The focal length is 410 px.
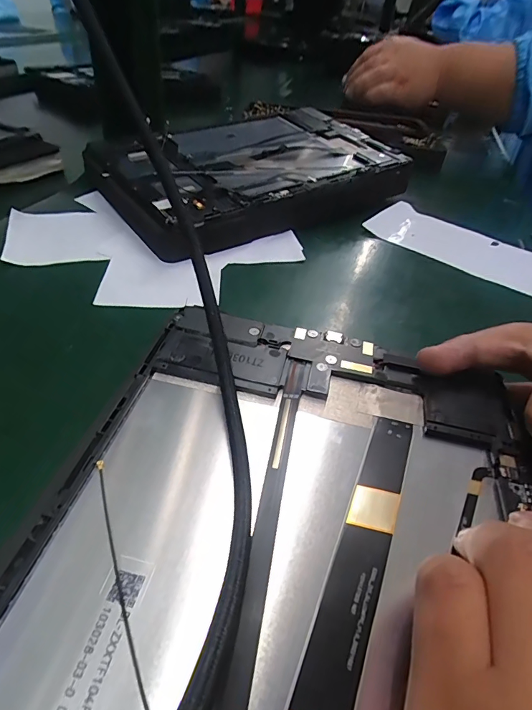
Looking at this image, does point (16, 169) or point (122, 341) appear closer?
point (122, 341)

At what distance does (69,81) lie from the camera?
54.9 centimetres

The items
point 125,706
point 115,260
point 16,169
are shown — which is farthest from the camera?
point 16,169

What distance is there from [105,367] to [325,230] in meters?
0.203

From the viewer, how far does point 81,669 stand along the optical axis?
95mm

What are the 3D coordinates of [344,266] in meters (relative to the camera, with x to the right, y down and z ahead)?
(0.056, -0.063, 0.290)

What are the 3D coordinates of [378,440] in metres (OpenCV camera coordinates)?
(0.042, 0.032, 0.152)

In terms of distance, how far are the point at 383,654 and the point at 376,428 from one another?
72 millimetres

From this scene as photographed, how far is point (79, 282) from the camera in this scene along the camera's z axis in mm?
248

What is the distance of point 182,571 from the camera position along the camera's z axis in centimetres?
11.3

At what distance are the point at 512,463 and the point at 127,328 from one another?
0.616 feet

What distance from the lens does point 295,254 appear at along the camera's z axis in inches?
11.52

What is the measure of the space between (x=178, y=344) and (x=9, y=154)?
31.9 cm

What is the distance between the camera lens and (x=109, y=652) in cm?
9.8

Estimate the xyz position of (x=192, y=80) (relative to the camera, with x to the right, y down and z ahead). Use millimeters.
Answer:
(-117, -435, 649)

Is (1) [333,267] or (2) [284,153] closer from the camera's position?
(1) [333,267]

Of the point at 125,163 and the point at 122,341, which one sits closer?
the point at 122,341

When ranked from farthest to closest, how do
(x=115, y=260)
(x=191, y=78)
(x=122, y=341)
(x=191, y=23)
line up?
(x=191, y=23), (x=191, y=78), (x=115, y=260), (x=122, y=341)

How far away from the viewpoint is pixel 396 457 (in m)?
0.147

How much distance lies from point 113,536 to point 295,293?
0.182m

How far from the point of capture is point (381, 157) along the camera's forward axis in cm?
36.1

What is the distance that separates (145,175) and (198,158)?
0.160ft

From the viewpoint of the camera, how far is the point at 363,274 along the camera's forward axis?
28.0 centimetres
